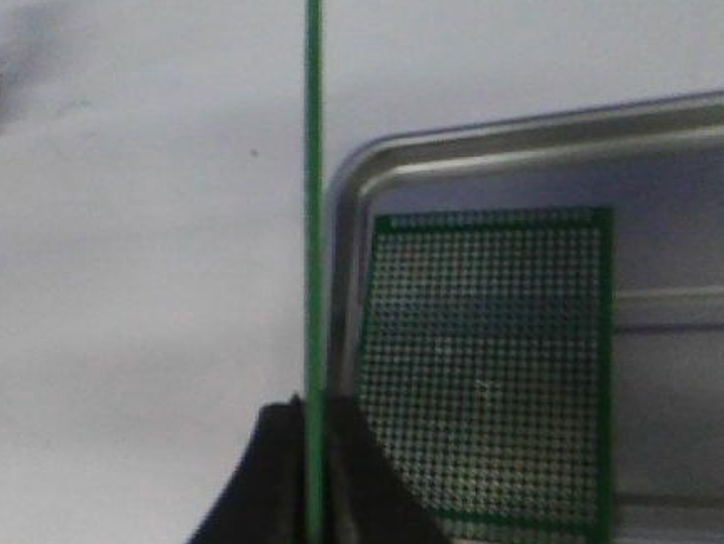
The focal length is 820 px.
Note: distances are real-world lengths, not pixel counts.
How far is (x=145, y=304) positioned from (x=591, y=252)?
128 millimetres

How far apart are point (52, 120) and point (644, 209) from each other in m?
0.20

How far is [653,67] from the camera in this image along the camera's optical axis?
21.7cm

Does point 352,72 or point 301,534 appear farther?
point 352,72

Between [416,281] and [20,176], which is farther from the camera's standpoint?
[20,176]

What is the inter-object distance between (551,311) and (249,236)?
0.09 m

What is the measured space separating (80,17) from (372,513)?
0.27m

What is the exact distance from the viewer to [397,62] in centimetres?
24.4

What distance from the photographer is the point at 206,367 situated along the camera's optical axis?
23.0cm

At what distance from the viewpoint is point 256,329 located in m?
0.23

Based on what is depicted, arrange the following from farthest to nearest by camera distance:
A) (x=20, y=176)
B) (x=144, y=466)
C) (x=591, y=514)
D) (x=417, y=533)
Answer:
(x=20, y=176) > (x=144, y=466) > (x=591, y=514) > (x=417, y=533)

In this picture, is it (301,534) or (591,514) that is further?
(591,514)

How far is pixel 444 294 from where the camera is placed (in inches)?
8.29

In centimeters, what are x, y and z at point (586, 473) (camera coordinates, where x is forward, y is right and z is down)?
(18.5, 4.8, 4.3)

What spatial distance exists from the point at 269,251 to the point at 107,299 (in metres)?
0.06

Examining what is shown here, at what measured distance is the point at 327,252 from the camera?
22.1 cm

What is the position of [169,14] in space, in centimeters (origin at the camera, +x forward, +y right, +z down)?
(28.4, -6.8, -9.1)

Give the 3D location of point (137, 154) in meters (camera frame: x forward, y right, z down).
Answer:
(0.266, -0.074, -0.039)

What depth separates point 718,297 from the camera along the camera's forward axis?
0.625ft

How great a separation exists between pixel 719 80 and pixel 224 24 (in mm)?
153

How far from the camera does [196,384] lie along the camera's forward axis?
0.752 feet

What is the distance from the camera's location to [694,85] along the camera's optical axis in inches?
8.36

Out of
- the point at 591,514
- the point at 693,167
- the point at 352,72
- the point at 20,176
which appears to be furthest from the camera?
the point at 20,176
